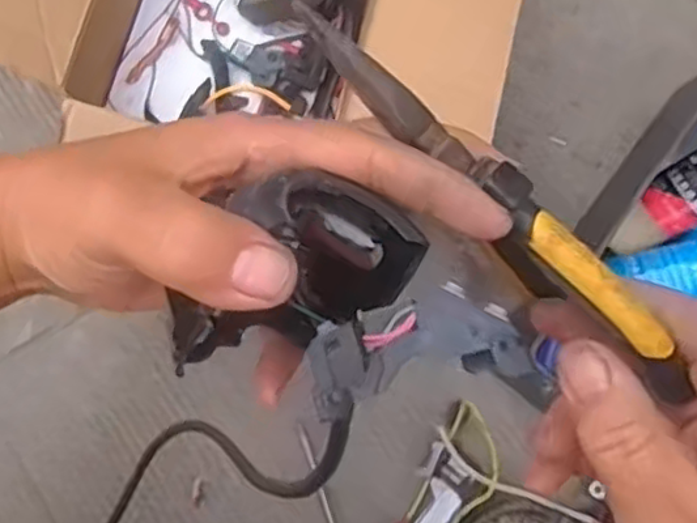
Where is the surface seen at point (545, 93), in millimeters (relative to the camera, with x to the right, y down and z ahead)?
(181, -158, 738)

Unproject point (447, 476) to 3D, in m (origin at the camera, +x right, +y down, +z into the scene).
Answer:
(0.073, 0.161, 0.651)

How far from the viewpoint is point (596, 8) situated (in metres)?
0.755

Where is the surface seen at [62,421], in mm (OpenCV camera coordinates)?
(-232, 127, 642)

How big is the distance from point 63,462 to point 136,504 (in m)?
0.067

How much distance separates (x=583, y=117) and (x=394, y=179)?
0.552 meters

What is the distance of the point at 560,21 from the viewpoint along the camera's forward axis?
0.749 metres

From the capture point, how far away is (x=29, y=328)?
65.8 cm

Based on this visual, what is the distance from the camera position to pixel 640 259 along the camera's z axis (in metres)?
0.663

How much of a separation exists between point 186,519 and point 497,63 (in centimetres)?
42.3

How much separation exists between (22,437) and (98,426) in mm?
64

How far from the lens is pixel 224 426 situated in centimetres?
65.1

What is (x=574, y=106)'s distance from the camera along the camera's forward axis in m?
0.739

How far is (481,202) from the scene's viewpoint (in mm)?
235

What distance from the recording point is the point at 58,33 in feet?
1.790

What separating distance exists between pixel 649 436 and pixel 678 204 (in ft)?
1.550

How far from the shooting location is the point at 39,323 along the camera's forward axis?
661 millimetres

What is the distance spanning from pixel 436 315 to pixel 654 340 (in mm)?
72
